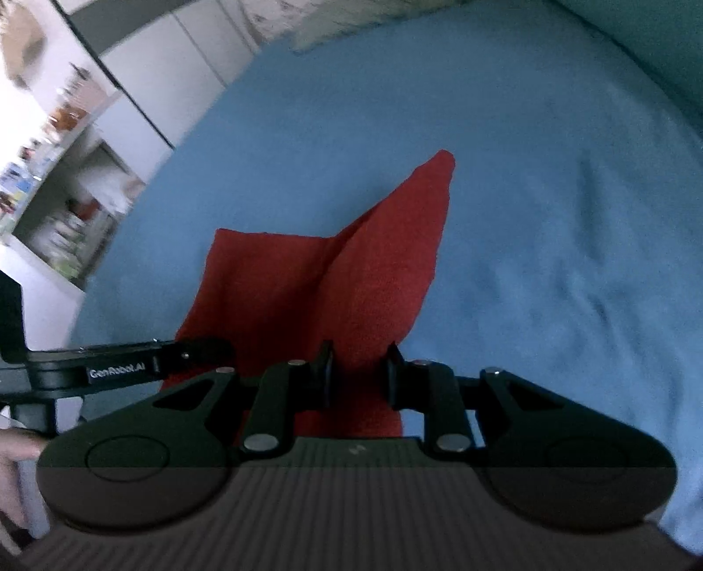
**In this image, which is closer: the spot at <455, 18> or the spot at <482, 264>?**
It looks like the spot at <482, 264> is nearer.

**Compute the depth of the bed cover near <527, 198> in camera coordinates. Roughly is fine. It may not be in the frame, in which case answer N/A.**
It's 282 millimetres away.

**Does the camera see the spot at <226, 208> at a greater distance than the spot at <532, 258>?**
yes

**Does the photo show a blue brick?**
no

